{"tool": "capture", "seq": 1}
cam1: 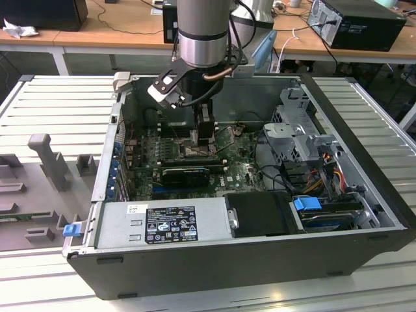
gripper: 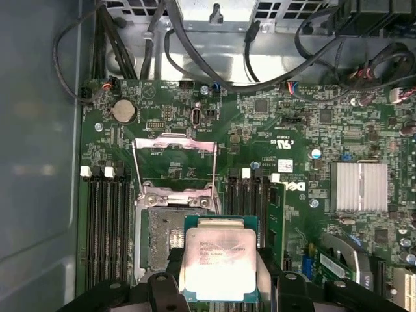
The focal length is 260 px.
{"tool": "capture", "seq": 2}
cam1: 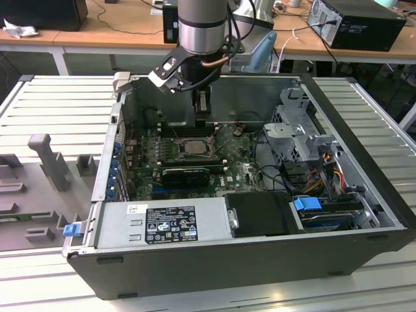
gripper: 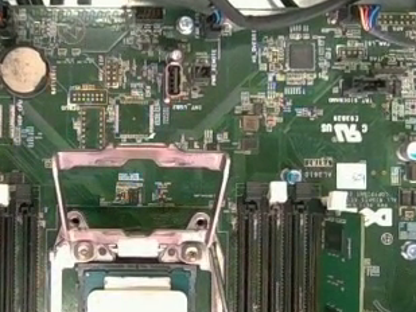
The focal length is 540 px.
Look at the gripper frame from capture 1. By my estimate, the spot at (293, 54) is 0.247 m from the camera.
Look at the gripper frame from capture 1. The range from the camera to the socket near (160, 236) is 0.226 m.
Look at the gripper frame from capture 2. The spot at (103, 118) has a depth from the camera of 0.233 m.
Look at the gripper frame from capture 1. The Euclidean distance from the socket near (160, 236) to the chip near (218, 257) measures 0.086 m.
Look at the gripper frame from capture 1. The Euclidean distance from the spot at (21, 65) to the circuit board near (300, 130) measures 0.215 m.
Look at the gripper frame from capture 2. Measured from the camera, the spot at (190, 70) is 0.238 m away.
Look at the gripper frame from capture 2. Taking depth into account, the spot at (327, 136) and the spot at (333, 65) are 0.032 m apart.
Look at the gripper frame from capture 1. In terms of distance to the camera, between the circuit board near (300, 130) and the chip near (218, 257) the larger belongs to the circuit board.
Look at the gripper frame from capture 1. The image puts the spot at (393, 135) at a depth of 0.230 m.
